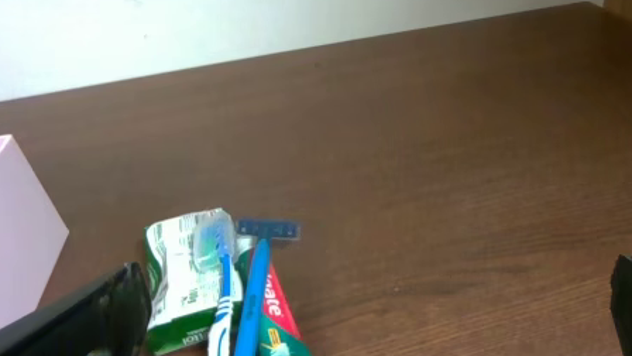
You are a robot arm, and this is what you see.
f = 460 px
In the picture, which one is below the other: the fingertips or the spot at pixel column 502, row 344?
the spot at pixel column 502, row 344
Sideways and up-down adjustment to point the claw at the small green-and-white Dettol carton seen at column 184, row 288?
left by 108 mm, down by 130 mm
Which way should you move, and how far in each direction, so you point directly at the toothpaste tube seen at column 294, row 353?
left by 40 mm, down by 146 mm
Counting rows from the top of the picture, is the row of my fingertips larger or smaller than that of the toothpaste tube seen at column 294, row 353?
smaller
